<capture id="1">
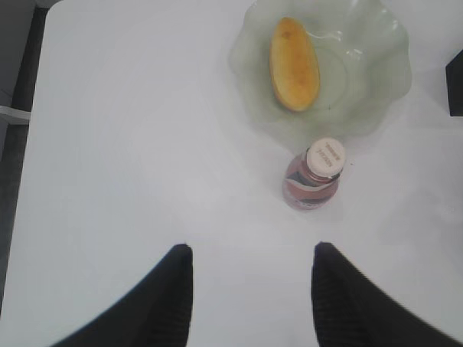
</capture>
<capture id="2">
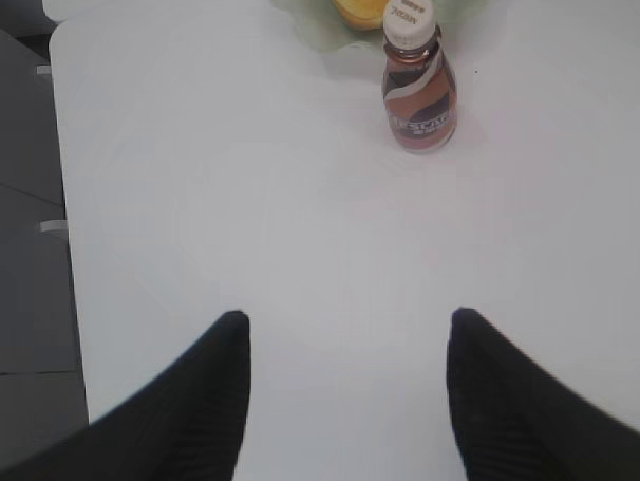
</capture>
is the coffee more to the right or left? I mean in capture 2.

right

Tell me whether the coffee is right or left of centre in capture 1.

right

